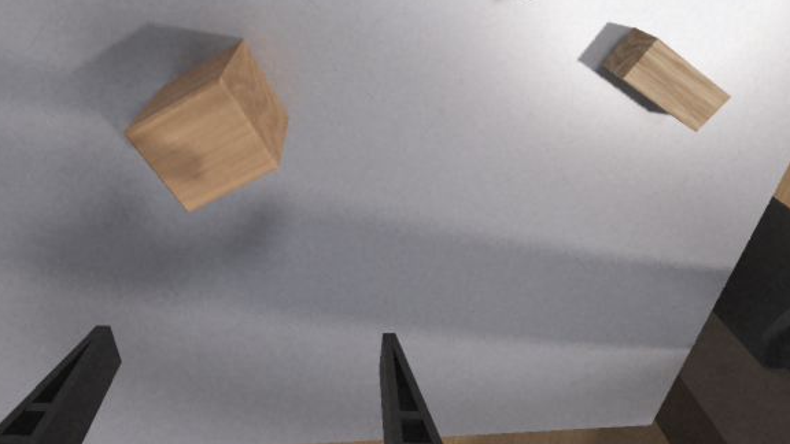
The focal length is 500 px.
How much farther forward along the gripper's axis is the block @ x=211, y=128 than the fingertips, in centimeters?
~9.6 cm
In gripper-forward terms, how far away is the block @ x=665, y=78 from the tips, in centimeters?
~13.8 cm
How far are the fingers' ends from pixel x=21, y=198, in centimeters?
~22.4 cm
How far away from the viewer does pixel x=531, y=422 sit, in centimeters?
~42.3 cm
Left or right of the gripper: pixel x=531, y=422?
right
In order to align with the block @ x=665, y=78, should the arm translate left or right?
right
